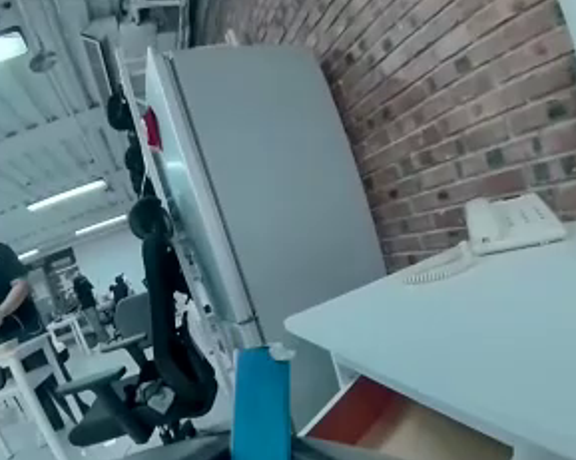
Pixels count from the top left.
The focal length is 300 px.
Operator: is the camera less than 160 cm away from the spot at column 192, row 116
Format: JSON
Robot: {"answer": true}
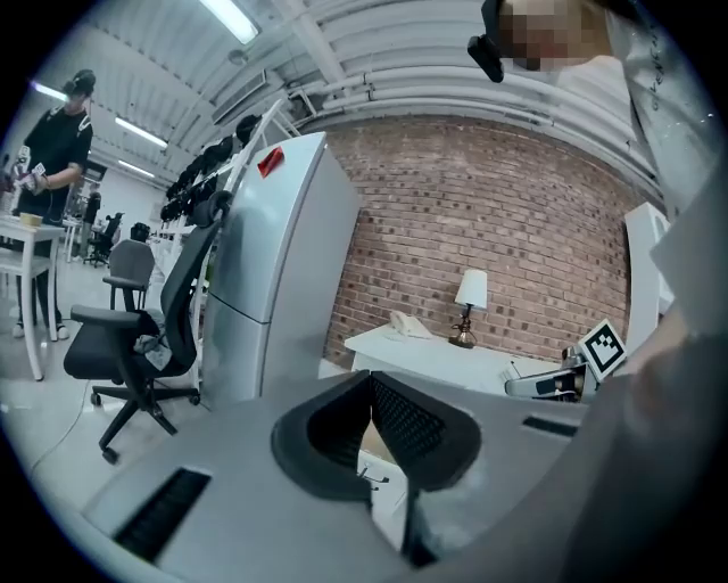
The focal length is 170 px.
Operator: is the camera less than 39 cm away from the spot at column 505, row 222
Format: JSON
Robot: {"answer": false}
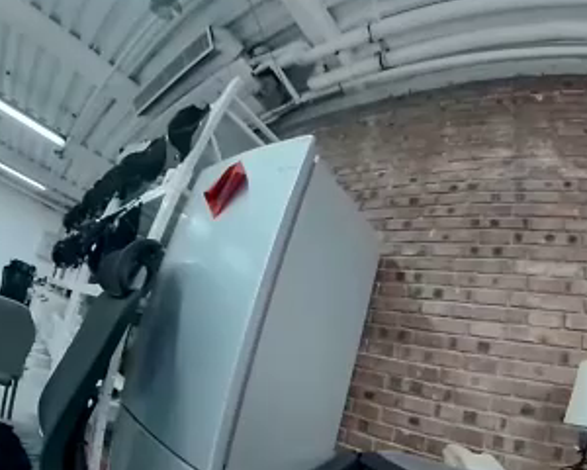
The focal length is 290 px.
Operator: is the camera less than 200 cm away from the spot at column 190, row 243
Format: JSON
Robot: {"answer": true}
